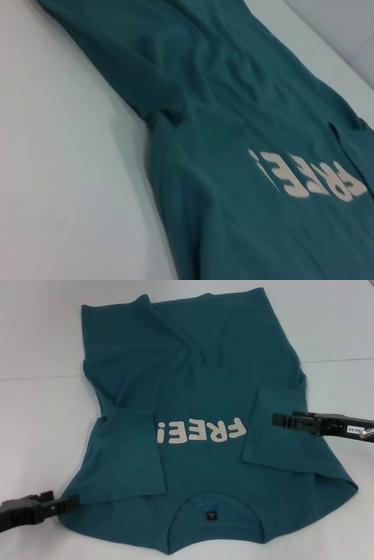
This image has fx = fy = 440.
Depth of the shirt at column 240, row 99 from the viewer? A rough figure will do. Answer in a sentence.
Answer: Seen from the camera, the shirt at column 240, row 99 lies at a depth of 48 cm.
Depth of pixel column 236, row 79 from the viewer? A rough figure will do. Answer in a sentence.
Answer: Seen from the camera, pixel column 236, row 79 lies at a depth of 52 cm.
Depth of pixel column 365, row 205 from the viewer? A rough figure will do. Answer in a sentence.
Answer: Seen from the camera, pixel column 365, row 205 lies at a depth of 46 cm.
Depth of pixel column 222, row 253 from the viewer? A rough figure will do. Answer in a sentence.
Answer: Seen from the camera, pixel column 222, row 253 lies at a depth of 26 cm.
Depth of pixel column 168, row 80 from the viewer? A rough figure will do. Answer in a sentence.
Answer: Seen from the camera, pixel column 168, row 80 lies at a depth of 34 cm.
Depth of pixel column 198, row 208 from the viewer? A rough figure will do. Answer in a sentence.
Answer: Seen from the camera, pixel column 198, row 208 lies at a depth of 27 cm.
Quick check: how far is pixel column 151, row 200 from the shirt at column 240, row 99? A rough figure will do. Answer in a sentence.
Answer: The distance separating pixel column 151, row 200 and the shirt at column 240, row 99 is roughly 23 cm.
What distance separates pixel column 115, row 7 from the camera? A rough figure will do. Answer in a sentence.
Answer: The distance between the lens and pixel column 115, row 7 is 47 cm.
